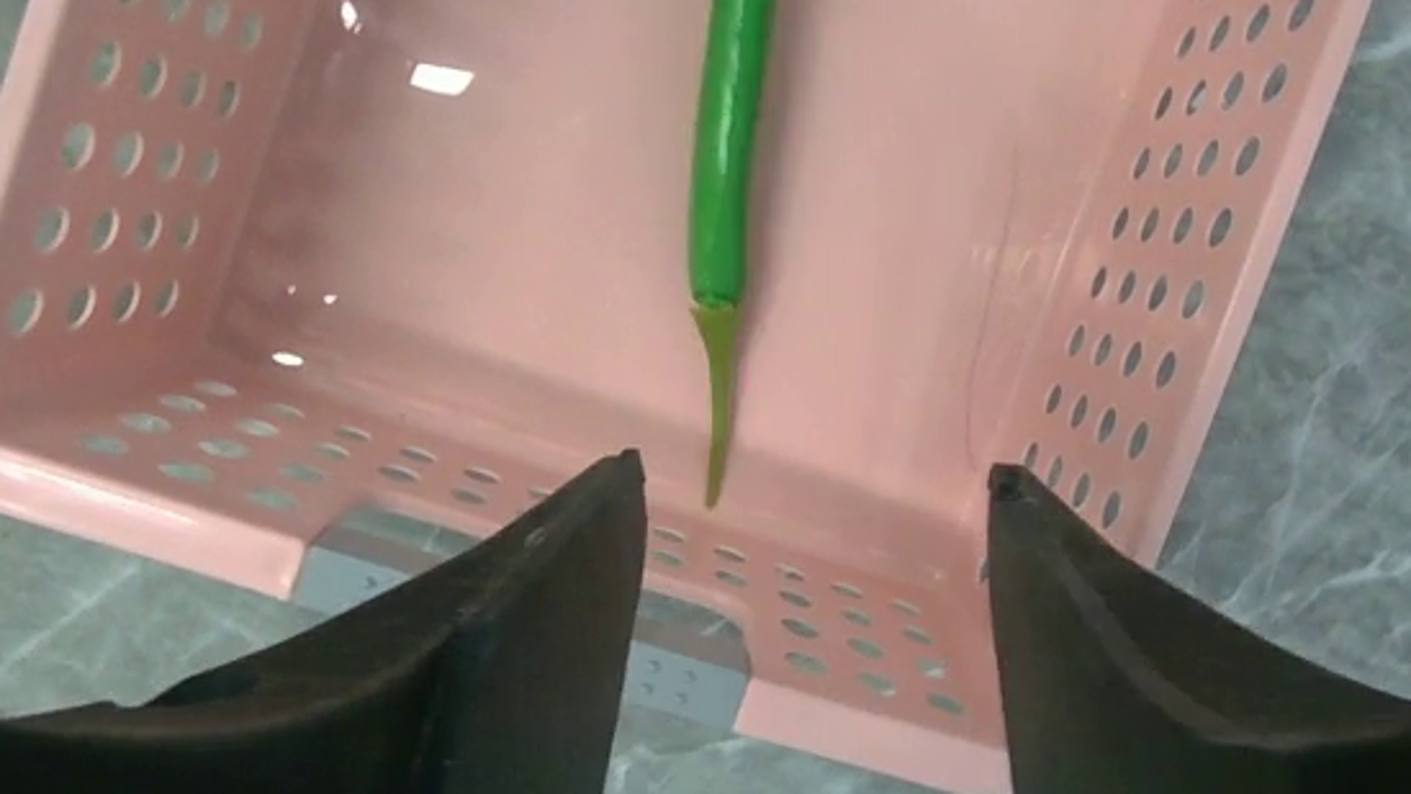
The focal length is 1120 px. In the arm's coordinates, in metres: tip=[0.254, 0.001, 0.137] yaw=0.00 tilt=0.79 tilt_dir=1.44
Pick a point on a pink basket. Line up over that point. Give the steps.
Pink basket: at (170, 122)
Where the gripper would land: (764, 374)
Error right in the image ≈ -0.116 m
Error up in the image ≈ 0.056 m
Image right, in the arm's axes = (cos(yaw), sin(yaw)) = (cos(0.00), sin(0.00)) = (1.000, 0.000)
Image up, in the arm's axes = (-sin(yaw), cos(yaw)) = (0.000, 1.000)
Move = error right × image right + error up × image up = -0.116 × (1.000, 0.000) + 0.056 × (0.000, 1.000) = (-0.116, 0.056) m
Target = tip + move = (0.254, 0.001) + (-0.116, 0.056) = (0.138, 0.057) m
Length of the move = √((-0.116)² + 0.056²) = 0.129 m
Lined up before the move (within 0.02 m)? 0.129 ≥ 0.02, so no
